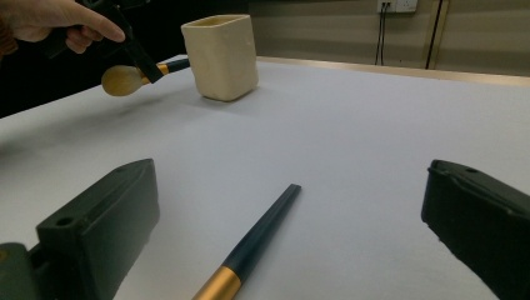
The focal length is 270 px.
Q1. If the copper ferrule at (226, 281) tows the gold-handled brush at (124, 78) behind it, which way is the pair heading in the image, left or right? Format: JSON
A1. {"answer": "right"}

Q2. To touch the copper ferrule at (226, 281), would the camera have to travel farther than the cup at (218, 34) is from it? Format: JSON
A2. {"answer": "no"}

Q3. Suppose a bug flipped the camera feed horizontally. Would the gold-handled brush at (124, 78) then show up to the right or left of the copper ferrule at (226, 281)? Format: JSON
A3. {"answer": "right"}

